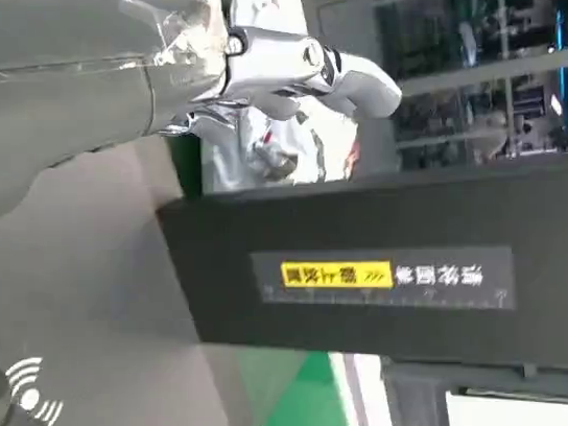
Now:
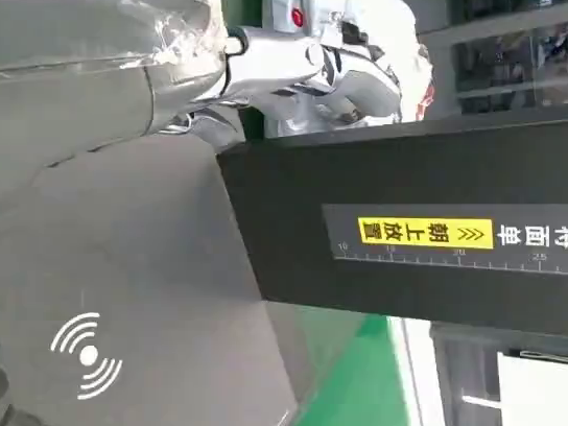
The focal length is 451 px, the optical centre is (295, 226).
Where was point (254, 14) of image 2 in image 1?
hidden
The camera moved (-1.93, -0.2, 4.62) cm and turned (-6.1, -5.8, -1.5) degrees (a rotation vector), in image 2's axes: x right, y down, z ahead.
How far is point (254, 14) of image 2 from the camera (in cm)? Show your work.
Match in image 1: hidden, so can't triangulate
Estimated depth ≈ 45.5 cm
